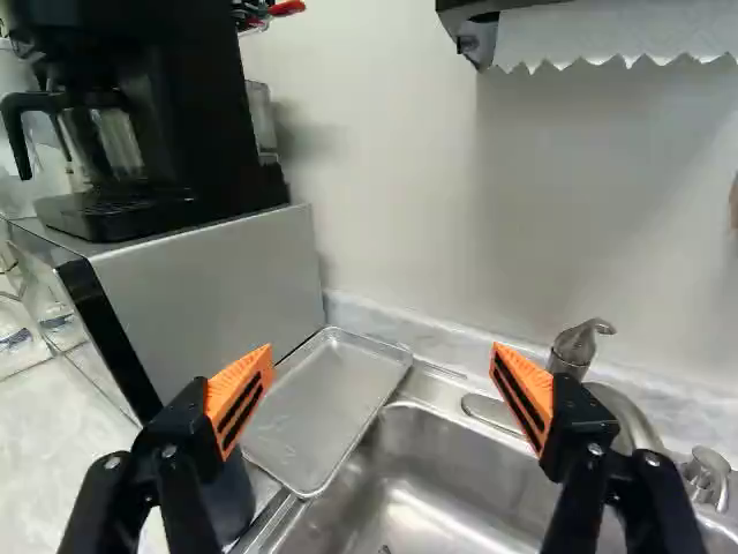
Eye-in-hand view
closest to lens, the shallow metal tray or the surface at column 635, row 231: The surface at column 635, row 231
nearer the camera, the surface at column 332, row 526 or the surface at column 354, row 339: The surface at column 332, row 526
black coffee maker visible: Yes
